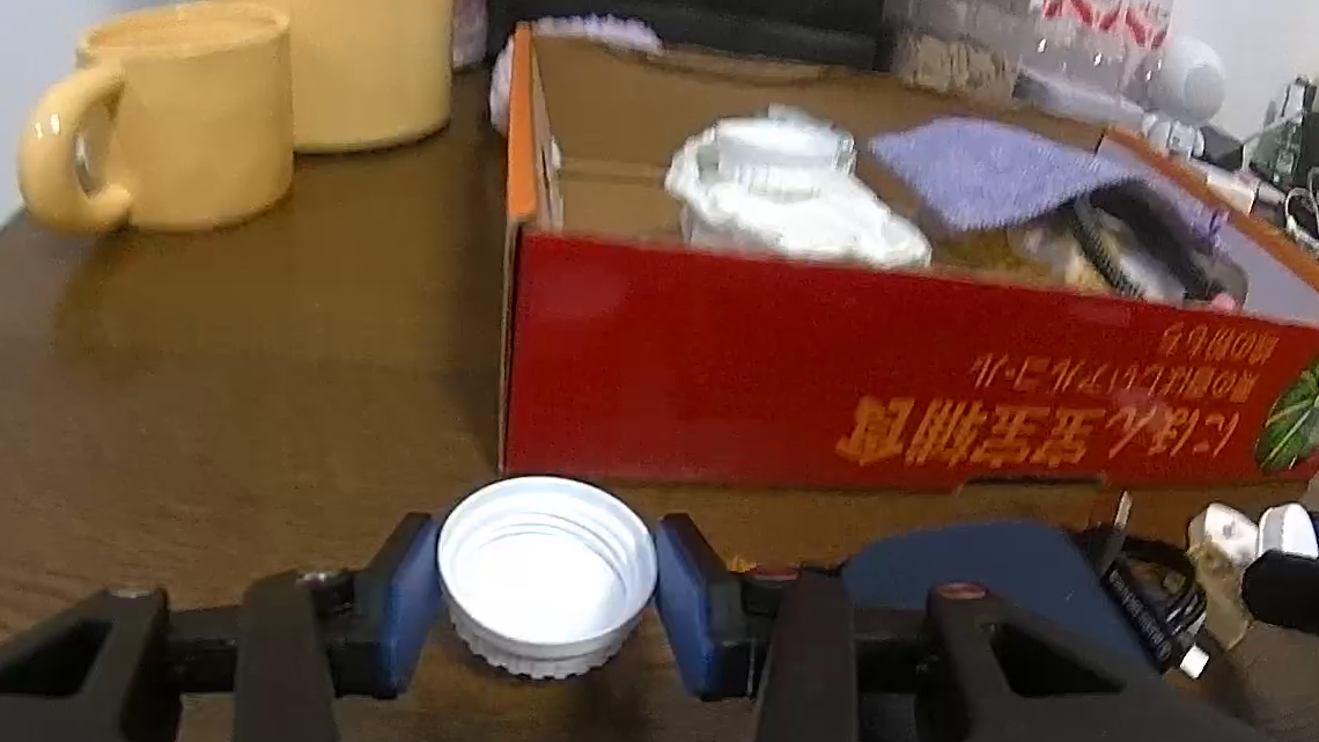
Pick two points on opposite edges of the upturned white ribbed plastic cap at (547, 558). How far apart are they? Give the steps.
Actual size ~ 3.7 cm
Edges: (547, 477), (547, 678)
Size in the image = 678 - 477 = 201 px
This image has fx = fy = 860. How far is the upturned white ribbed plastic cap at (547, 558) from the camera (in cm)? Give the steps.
Depth = focal length * actual size / size in the image = 860 * 3.7 / 201 = 15.8 cm
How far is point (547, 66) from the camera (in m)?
0.383
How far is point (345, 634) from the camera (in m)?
0.101
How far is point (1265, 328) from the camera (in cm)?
19.7
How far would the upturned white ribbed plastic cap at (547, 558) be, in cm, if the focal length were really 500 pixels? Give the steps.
Depth = focal length * actual size / size in the image = 500 * 3.7 / 201 = 9.2 cm
